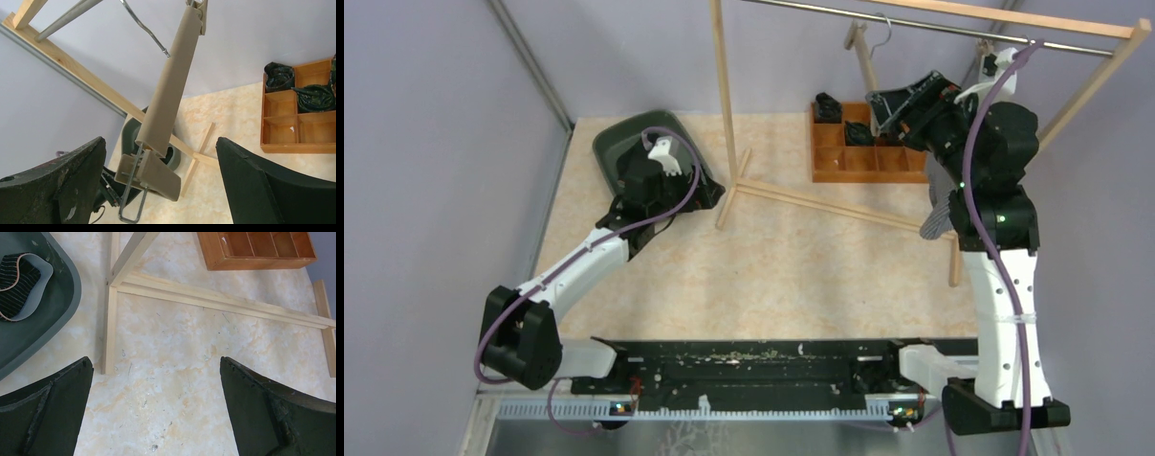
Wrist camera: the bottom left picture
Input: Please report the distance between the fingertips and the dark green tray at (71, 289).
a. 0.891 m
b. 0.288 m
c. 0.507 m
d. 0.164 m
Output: d.
